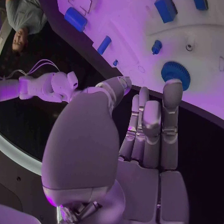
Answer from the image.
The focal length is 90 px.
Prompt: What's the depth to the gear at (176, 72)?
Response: 115 mm

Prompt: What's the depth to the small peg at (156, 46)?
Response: 108 mm

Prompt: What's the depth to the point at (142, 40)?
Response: 131 mm

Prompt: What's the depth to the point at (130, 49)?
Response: 173 mm

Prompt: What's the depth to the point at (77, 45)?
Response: 428 mm

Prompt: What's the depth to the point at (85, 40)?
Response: 310 mm

